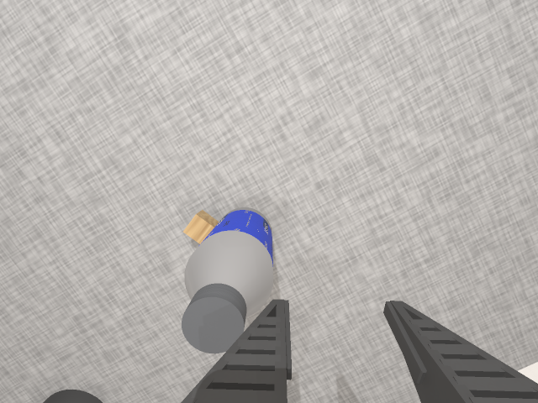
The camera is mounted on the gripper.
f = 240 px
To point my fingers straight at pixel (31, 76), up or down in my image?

Up.

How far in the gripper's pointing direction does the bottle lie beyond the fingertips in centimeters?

About 3.4 centimetres.

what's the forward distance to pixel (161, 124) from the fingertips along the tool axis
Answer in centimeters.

About 18.3 centimetres.

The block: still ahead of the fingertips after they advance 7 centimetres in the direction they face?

Yes.

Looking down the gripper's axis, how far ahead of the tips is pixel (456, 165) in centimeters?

About 18.4 centimetres.

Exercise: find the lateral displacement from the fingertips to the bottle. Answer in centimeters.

Left by 4.9 centimetres.

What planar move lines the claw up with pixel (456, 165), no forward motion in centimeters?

Right by 16.4 centimetres, up by 0.5 centimetres.

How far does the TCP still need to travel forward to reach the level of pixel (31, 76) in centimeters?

About 19.1 centimetres.

